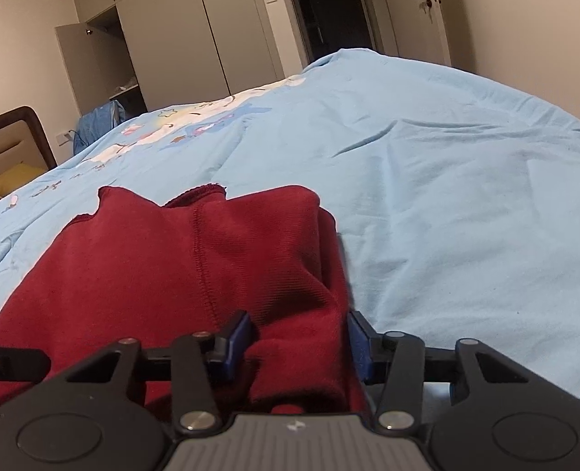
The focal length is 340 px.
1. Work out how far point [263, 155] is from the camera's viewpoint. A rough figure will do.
about 0.42m
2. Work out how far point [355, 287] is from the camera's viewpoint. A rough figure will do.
about 0.16m
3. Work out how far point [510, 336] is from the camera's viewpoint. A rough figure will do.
about 0.11m
